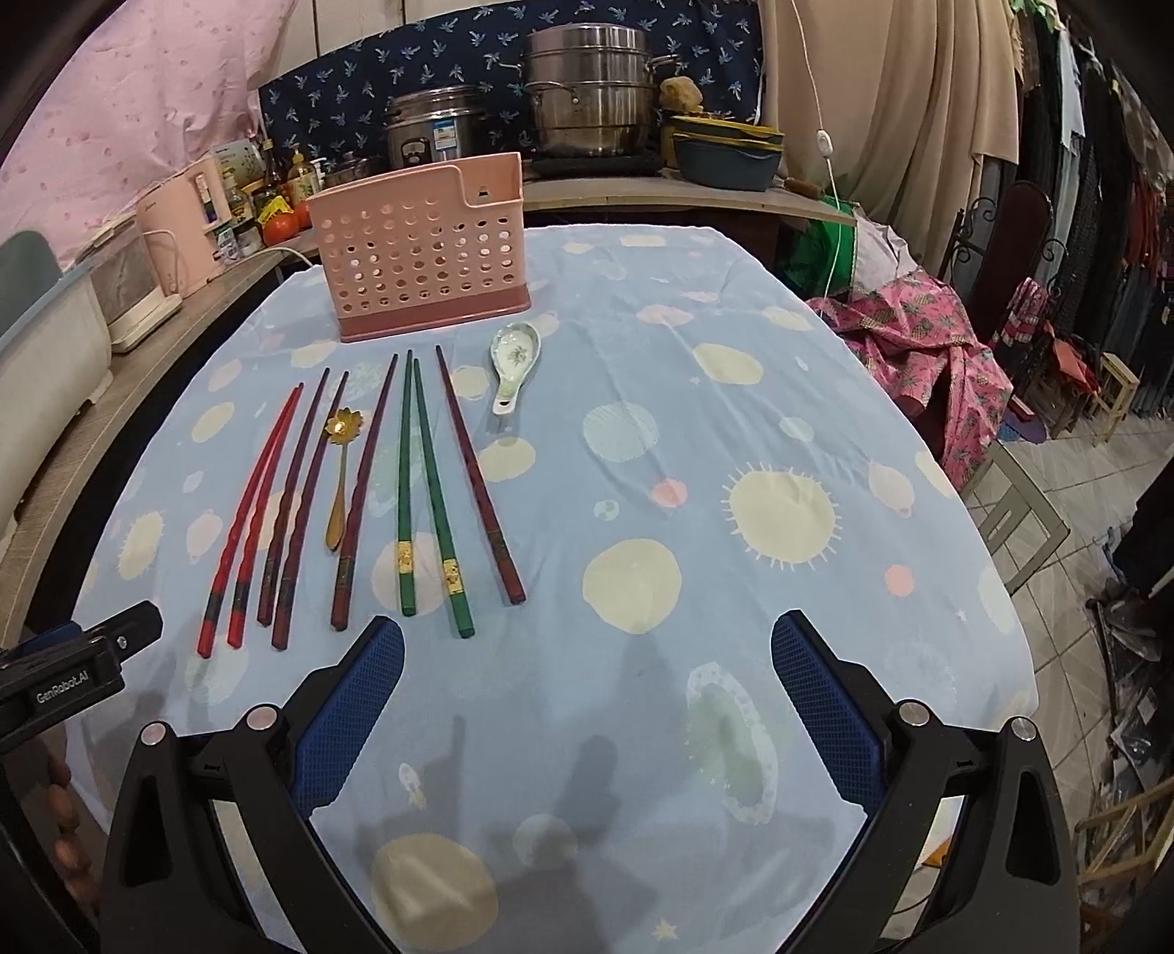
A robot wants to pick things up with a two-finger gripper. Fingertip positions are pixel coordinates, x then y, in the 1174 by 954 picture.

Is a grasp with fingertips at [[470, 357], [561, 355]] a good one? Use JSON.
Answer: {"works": true}

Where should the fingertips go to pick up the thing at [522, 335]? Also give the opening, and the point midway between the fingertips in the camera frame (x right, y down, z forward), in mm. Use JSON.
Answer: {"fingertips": [[475, 357], [555, 355]], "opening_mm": 61, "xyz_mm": [-56, -102, 325]}

